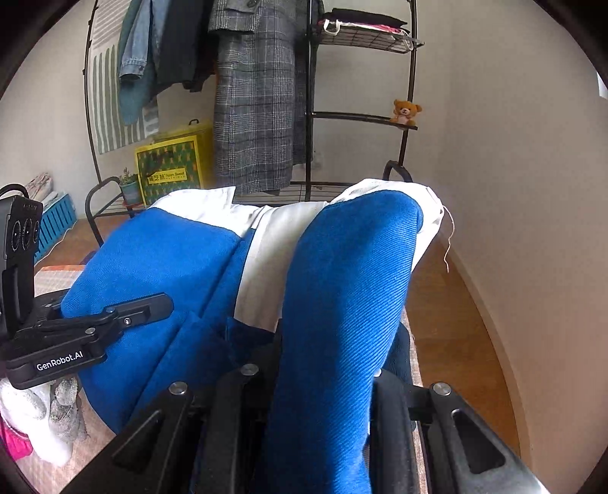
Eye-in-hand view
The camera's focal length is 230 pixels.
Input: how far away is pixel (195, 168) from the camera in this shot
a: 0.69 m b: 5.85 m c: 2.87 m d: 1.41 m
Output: a
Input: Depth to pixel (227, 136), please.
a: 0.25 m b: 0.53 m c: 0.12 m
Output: b
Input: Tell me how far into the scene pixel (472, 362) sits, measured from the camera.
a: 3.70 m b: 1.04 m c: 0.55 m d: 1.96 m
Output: c
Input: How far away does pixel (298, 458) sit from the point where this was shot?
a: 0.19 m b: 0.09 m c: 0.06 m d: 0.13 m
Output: c
